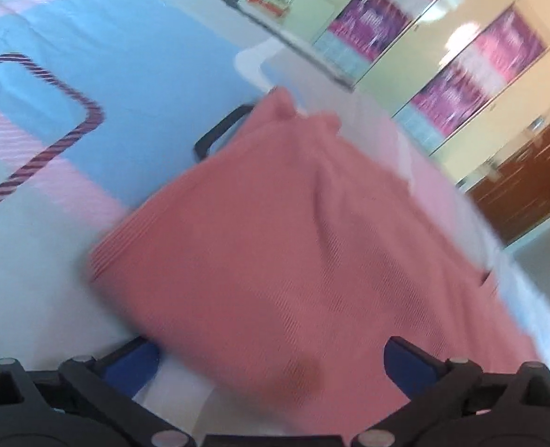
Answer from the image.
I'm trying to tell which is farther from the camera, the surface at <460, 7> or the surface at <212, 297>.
the surface at <460, 7>

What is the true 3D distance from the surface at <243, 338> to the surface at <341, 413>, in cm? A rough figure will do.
6 centimeters

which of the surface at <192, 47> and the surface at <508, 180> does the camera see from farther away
the surface at <508, 180>

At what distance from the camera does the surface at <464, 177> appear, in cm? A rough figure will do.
248 centimeters

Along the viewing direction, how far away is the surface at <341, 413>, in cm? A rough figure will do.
15 centimeters

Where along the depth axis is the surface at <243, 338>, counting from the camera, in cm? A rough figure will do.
15 centimeters

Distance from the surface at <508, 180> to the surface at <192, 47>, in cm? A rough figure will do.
327 centimeters

